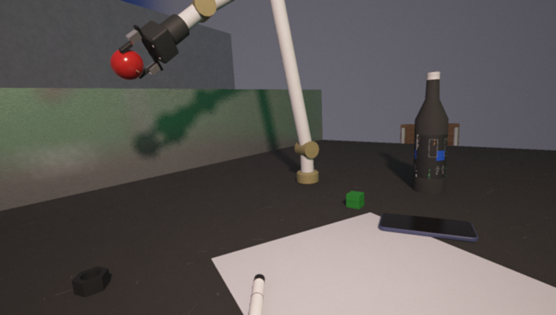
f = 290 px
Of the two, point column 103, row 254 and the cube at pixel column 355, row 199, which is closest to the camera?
point column 103, row 254
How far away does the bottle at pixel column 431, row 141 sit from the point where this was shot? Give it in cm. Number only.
70.5
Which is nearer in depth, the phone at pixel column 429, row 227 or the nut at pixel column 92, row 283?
nut
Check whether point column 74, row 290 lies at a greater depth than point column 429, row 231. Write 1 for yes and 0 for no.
0
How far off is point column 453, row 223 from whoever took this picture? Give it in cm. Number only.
53.3
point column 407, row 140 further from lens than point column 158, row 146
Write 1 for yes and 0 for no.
1
